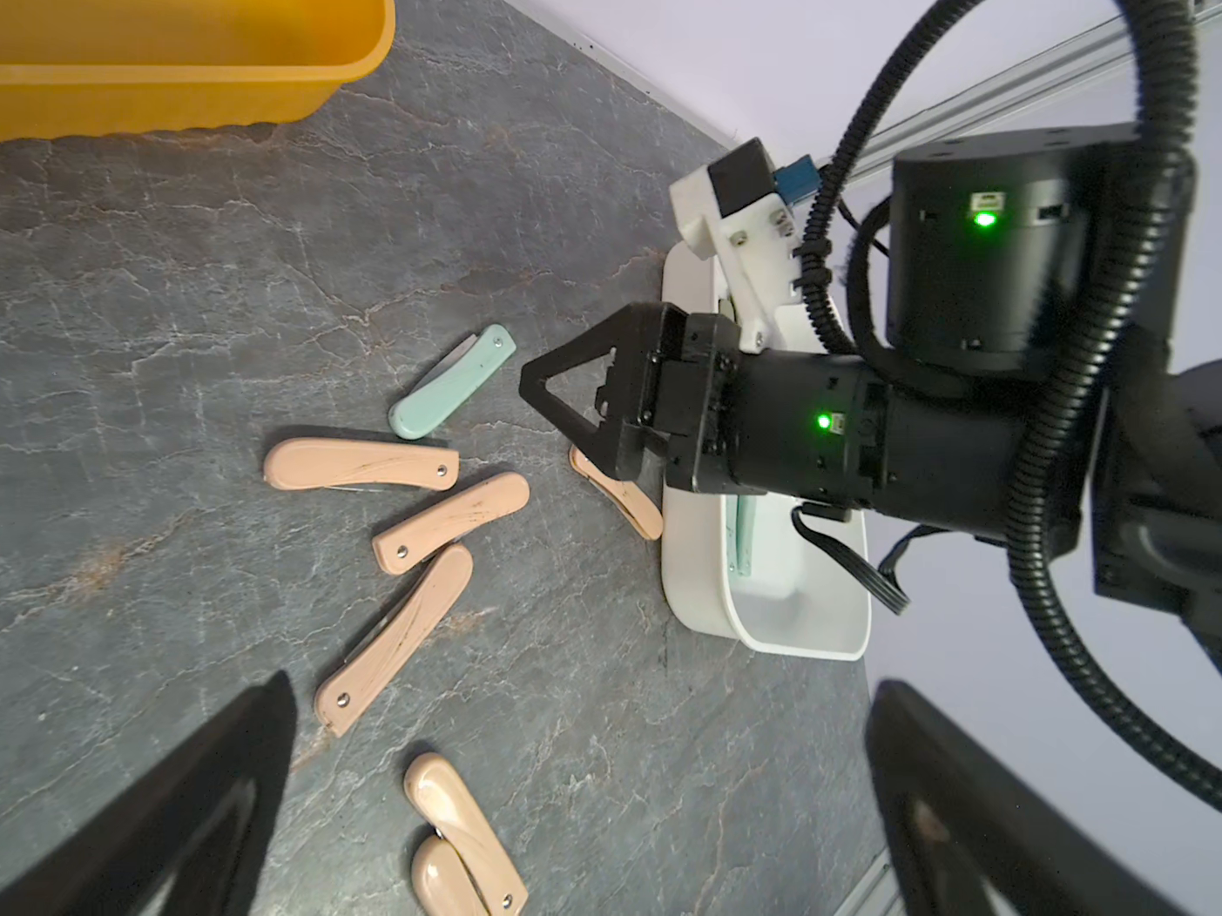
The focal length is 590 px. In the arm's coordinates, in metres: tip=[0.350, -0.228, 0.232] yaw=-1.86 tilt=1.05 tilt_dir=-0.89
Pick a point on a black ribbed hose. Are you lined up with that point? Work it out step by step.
Black ribbed hose: pixel (1150, 3)
Where the gripper would land if it went straight down: (199, 650)
Gap right in the image ≈ 0.073 m
Gap up in the image ≈ 0.123 m
Image right, in the arm's axes = (cos(yaw), sin(yaw)) = (cos(-1.86), sin(-1.86)) = (-0.285, -0.958)
Image up, in the arm's axes = (-sin(yaw), cos(yaw)) = (0.958, -0.285)
Move = gap right × image right + gap up × image up = 0.073 × (-0.285, -0.958) + 0.123 × (0.958, -0.285) = (0.097, -0.105) m
Target = tip + move = (0.350, -0.228) + (0.097, -0.105) = (0.447, -0.333) m
Length of the move = √(0.097² + (-0.105)²) = 0.143 m
Lined up (within 0.02 m)? 0.143 ≥ 0.02, so no
